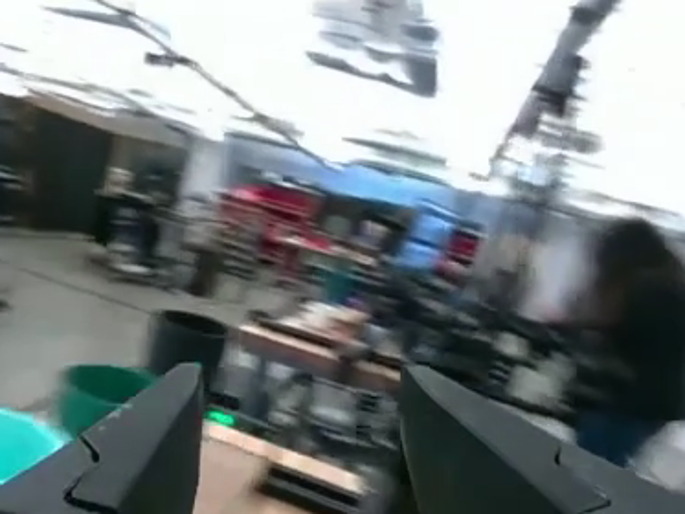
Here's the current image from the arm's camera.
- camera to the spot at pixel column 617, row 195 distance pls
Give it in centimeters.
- I'd estimate 487.3 centimeters.
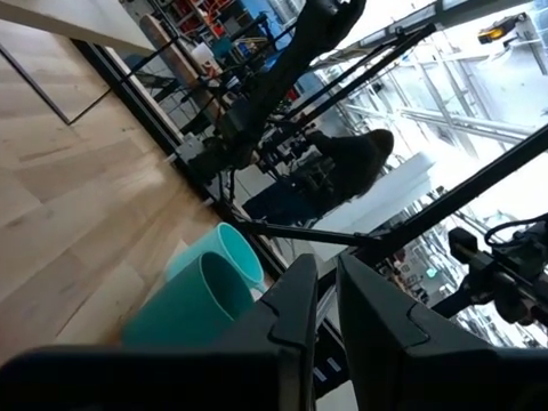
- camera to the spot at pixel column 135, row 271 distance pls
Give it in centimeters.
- I'd estimate 40.6 centimeters.
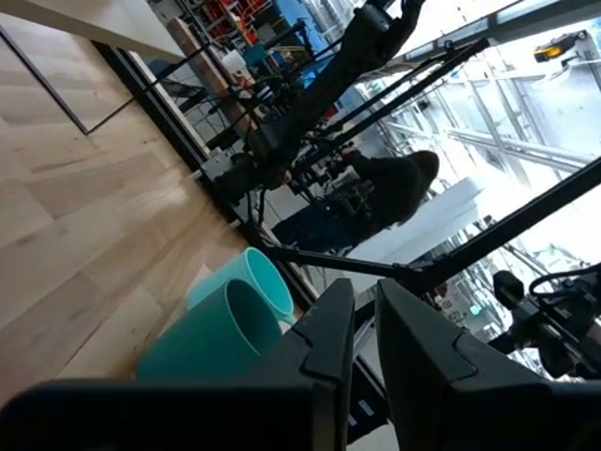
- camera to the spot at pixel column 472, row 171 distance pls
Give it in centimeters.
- I'd estimate 462.9 centimeters.
